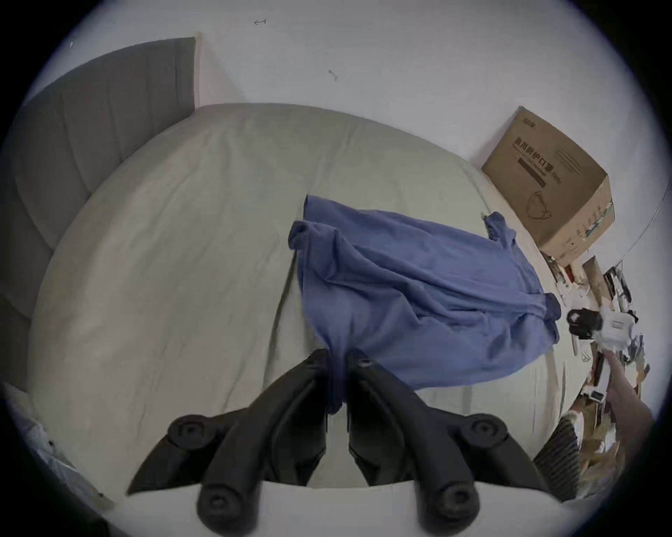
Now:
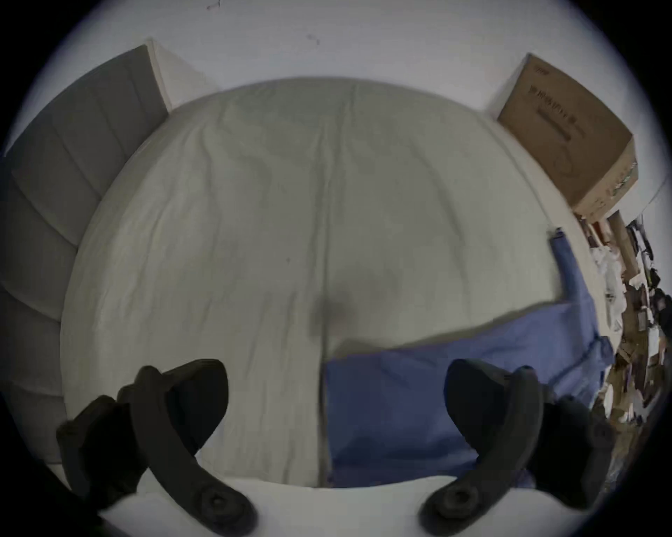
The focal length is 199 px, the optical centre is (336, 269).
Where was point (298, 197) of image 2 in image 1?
[291, 192]
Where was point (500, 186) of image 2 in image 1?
[462, 216]
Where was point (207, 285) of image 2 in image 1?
[209, 235]
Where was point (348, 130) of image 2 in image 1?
[340, 156]
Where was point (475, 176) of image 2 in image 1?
[439, 204]
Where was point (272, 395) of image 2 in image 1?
[238, 318]
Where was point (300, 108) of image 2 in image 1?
[307, 132]
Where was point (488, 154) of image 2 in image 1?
[458, 192]
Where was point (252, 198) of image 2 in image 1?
[257, 187]
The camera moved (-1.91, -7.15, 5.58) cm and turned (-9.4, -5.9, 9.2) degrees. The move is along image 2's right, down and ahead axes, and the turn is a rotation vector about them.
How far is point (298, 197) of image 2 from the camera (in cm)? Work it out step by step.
In image 1: (291, 192)
Lens distortion: small
Corrected for the turn = (291, 192) rotated by (9.4, 5.9, -9.2) degrees = (294, 161)
Shift in y = 161 - 197 = -36 px
Pixels from centre = 161 - 269 = -108 px
Depth = (focal length × move down - pixels from centre × move ahead) / shift = (199 × (-7.15) - (-108) × 5.58) / (-36) = (-1422.85 - (-602.64)) / (-36) = -820.21 / (-36) = 22.8 cm
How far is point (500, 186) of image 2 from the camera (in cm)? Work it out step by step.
In image 1: (462, 216)
Lens distortion: too large to triangulate
Depth ≈ 28.1 cm
